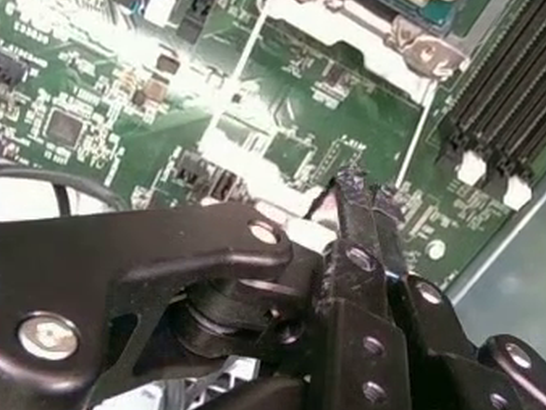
How far does point [509, 307] lie from the point of view of this shot? Reply in plain English.
It's about 22.5 cm away.

Q: distance between point [527, 8] and point [172, 230]? Reply in plain English.
Straight line: 15.7 cm.

what's the real distance point [47, 409] to point [352, 160]
Reply in plain English.
Approximately 18.3 cm.

Determine the distance from point [443, 376] to point [509, 307]. Reply in plain English.
About 14.1 cm, straight-line.

What is the distance between the camera and point [443, 376]? Reply in plain English.
Close to 9.7 cm.

Estimate the distance between the camera and point [419, 83]. Reply in plain English.
Roughly 21.0 cm.

